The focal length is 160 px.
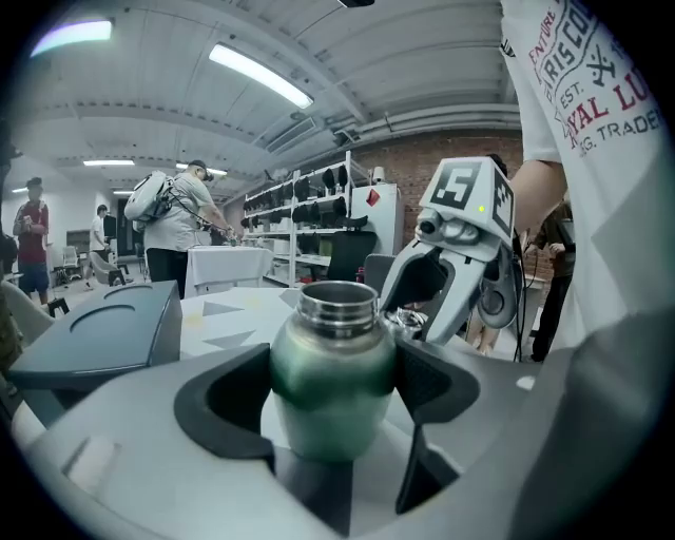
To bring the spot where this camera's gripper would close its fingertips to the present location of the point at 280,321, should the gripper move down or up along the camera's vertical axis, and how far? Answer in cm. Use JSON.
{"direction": "down", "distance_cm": 4.4}

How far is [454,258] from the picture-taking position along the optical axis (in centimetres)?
14.0

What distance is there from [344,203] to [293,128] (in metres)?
1.65

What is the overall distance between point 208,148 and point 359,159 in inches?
127.97

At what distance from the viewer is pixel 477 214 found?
0.11 metres

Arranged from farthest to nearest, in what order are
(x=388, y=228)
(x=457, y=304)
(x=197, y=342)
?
(x=388, y=228) > (x=197, y=342) > (x=457, y=304)

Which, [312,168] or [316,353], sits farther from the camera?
[312,168]

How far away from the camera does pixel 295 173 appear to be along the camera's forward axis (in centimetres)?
230.3

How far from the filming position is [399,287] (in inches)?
7.65

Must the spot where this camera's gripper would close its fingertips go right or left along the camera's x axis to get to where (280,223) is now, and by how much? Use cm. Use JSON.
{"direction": "left", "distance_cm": 92.6}

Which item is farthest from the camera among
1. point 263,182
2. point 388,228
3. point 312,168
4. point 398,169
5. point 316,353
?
point 263,182

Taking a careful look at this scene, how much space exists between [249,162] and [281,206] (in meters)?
2.07

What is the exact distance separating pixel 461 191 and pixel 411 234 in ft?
7.09

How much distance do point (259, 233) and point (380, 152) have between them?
2.68 metres

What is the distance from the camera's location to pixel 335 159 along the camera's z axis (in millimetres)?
2574

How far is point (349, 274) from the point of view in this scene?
163.8 centimetres

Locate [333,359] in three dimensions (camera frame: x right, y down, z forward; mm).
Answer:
(0, 46, 73)

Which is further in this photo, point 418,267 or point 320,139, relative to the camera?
point 320,139

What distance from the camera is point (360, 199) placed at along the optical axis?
1739 mm

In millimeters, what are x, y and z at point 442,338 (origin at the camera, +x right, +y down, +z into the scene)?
(98, 64, 120)

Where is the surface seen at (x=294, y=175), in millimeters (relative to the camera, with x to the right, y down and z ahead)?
(-621, -1479, 2316)

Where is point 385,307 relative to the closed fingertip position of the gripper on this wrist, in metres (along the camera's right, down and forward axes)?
(0.059, -0.002, 0.086)

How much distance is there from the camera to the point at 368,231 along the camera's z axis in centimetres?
169.8

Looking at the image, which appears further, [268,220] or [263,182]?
[263,182]

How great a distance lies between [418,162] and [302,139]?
6.227ft

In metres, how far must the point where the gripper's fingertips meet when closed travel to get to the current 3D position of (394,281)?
0.12

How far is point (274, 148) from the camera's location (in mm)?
2502
